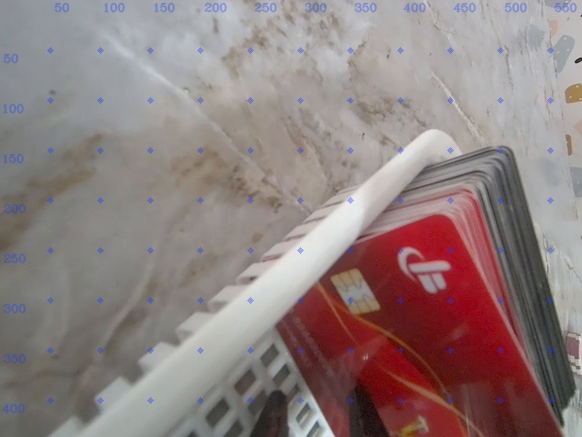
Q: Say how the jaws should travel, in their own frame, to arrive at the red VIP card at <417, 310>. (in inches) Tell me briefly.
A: It needs 0.8 inches right, 1.5 inches up and 0.2 inches back.
